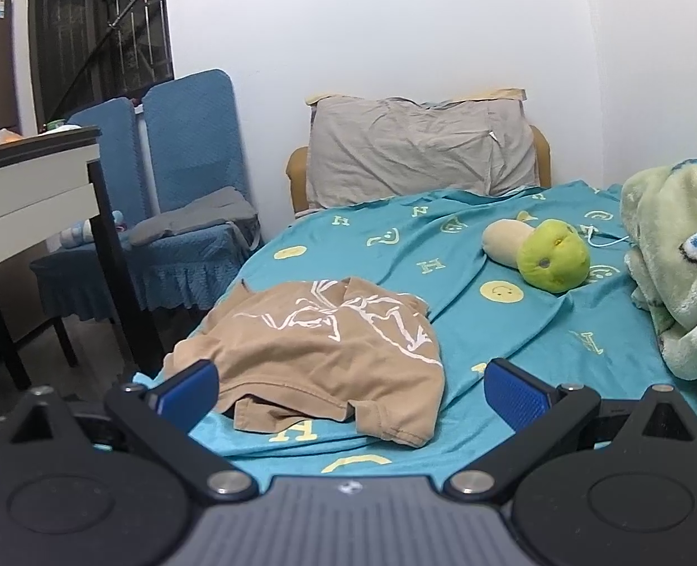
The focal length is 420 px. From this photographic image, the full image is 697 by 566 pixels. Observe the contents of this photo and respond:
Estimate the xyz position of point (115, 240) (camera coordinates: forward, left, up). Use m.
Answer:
(0.865, 0.546, 0.096)

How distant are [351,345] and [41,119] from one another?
2145 mm

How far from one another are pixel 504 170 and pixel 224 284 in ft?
2.870

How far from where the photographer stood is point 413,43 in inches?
47.60

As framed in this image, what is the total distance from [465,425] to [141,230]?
1.148m

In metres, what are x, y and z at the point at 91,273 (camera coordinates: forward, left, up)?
(1.148, 0.821, 0.024)

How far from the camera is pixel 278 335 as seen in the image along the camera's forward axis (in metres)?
0.422

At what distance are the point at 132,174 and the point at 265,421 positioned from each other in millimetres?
1421

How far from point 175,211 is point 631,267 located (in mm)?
1346

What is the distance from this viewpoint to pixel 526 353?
0.436 meters

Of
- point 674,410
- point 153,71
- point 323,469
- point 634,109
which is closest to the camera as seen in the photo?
point 674,410

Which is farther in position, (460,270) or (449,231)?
(449,231)

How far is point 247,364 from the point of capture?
40.0 centimetres

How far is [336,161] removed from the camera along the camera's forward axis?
1.174 metres

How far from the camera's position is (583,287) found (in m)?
0.558

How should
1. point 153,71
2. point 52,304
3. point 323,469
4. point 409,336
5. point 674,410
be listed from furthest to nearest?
point 153,71 → point 52,304 → point 409,336 → point 323,469 → point 674,410

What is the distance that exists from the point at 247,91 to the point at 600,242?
1.227m

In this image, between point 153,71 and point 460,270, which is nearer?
point 460,270

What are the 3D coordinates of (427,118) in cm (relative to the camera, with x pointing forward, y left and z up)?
(116.3, -23.7, 49.1)

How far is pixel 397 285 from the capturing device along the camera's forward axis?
0.654 metres

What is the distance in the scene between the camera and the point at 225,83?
4.364 ft

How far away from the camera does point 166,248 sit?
111.1 cm

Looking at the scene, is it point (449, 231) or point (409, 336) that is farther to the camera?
point (449, 231)
